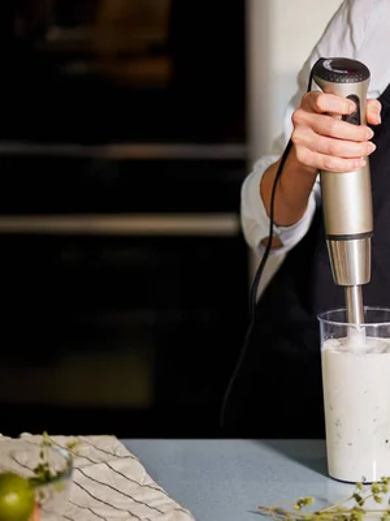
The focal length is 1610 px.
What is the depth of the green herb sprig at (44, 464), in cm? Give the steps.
Edges: (47, 433), (34, 485)
Real span ~ 5.4 cm
Span in the image = sqrt((47 - 34)**2 + (485 - 433)**2) = 54 px
Distance from the camera = focal length * real span / span in the image = 1610 * 5.4 / 54 = 161.0 cm
